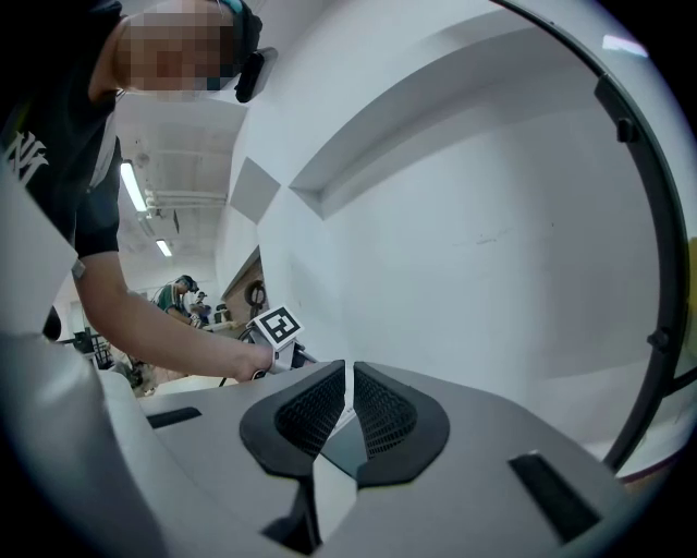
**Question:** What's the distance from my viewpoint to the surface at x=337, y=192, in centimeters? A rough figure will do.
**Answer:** 65 cm

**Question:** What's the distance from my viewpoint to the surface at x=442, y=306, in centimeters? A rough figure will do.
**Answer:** 43 cm

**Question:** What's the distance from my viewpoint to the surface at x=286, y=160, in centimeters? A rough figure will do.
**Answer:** 61 cm

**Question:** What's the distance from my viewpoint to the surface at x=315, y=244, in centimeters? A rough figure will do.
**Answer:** 68 cm

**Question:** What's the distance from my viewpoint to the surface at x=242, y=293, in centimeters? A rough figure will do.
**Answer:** 219 cm

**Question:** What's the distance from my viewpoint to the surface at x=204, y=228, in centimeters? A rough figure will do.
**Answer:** 297 cm

